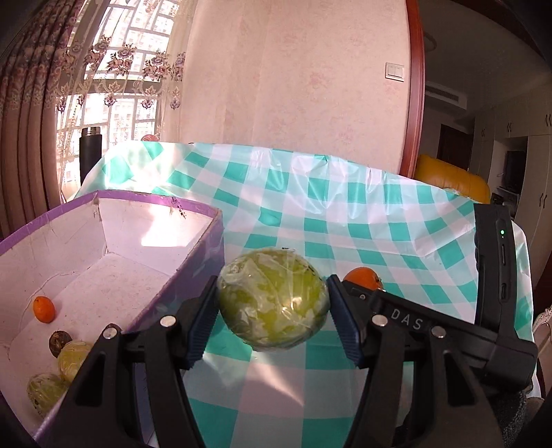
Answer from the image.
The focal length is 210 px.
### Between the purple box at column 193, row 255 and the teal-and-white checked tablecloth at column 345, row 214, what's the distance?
Roughly 463 millimeters in a straight line.

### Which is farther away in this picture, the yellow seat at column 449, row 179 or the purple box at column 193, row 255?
The yellow seat is more distant.

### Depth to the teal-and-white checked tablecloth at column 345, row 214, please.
Close to 537 millimeters.

